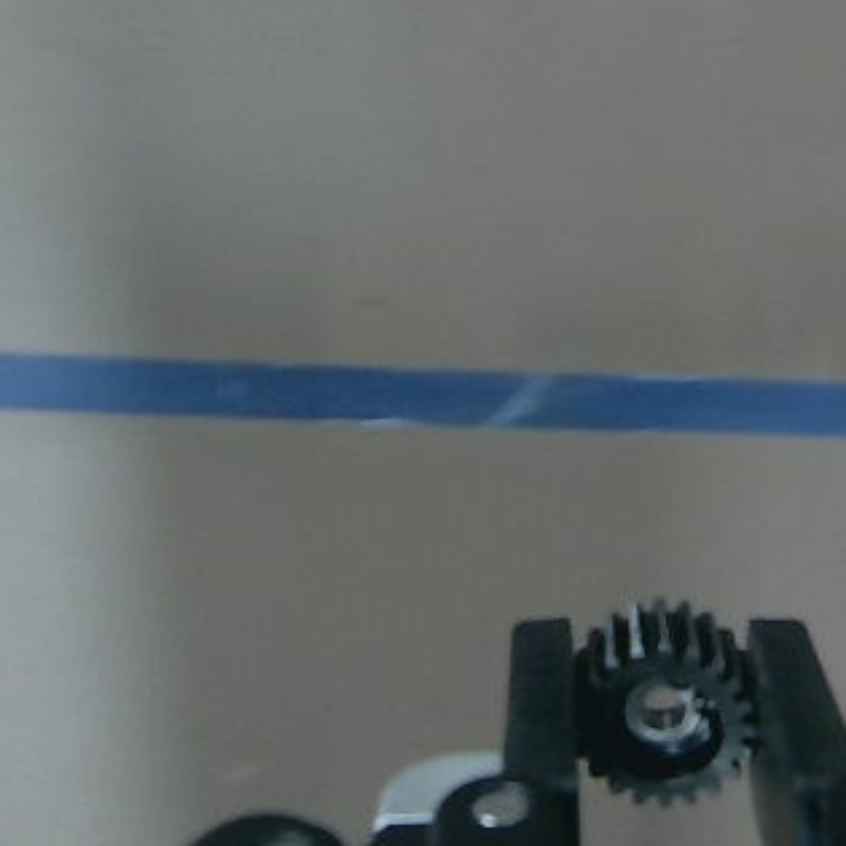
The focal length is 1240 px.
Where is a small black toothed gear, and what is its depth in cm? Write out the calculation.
Pixel: (664, 683)
Opposite edges: (660, 602), (669, 801)
Size in the image = sqrt((669 - 660)^2 + (801 - 602)^2) = 199 px
Physical size ≈ 2.4 cm
Depth = focal length * physical size / size in the image = 1240 * 2.4 / 199 = 15.0 cm
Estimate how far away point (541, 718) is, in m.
0.132
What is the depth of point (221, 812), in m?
0.227
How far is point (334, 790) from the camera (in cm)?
22.6
